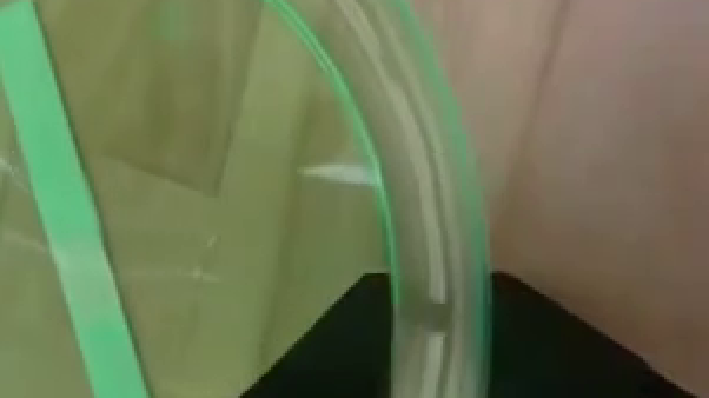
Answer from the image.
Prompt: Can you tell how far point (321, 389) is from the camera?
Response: about 0.070 m

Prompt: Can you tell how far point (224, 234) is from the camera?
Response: about 0.125 m

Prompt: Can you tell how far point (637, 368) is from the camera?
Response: about 0.076 m

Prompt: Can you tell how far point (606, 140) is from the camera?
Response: about 0.103 m

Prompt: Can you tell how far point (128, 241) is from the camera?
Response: about 0.133 m

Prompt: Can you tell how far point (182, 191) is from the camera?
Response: about 0.127 m

